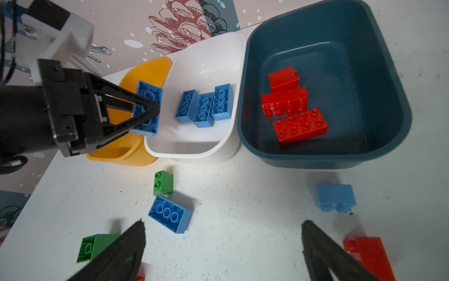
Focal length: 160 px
**Question:** If an outpainting tool extended the scene outward past the blue brick near (170, 214), away from the red lego near (303, 126), which border would grow, left or right? Format: JSON
**Answer:** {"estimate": "left"}

**Question:** Between the red lego near (303, 126) and the blue brick near (170, 214), which has the larger pixel column number, counting from the image's left edge: the red lego near (303, 126) or the blue brick near (170, 214)? Format: JSON
**Answer:** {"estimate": "the red lego"}

**Question:** With y pointing up, when moving the mouse from the red lego near (303, 126) to the blue brick near (170, 214), is the vertical offset negative or positive? Format: JSON
**Answer:** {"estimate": "negative"}

